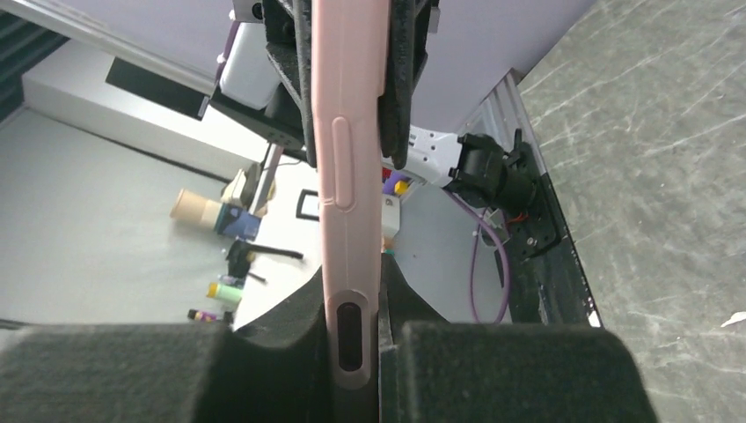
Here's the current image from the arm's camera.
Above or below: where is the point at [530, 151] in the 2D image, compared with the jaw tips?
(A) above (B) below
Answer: A
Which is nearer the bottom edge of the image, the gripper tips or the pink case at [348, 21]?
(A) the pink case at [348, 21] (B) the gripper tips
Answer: B
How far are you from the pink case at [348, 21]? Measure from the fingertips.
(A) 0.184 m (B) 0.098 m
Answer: B
